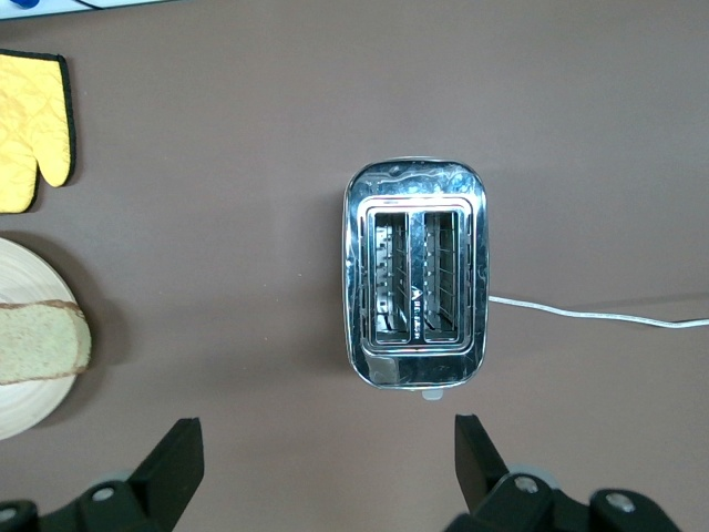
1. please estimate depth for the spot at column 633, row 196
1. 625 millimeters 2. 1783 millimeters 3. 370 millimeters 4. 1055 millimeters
1. 625 millimeters
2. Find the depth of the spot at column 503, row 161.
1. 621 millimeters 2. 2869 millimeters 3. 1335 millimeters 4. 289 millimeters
1. 621 millimeters
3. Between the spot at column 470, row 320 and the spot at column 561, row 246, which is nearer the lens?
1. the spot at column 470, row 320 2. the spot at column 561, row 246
1. the spot at column 470, row 320
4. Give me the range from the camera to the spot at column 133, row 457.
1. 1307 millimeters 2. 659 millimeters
2. 659 millimeters
